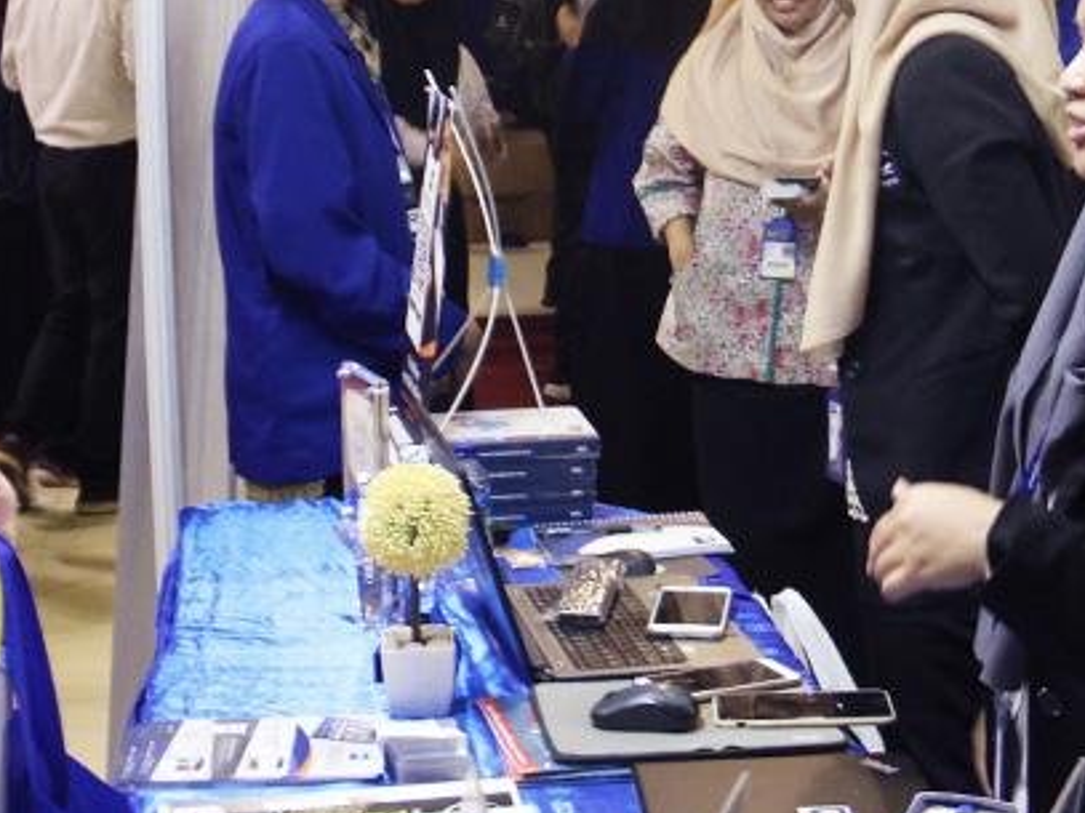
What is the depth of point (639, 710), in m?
1.860
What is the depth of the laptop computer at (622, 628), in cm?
210.0
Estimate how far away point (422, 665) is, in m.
1.965
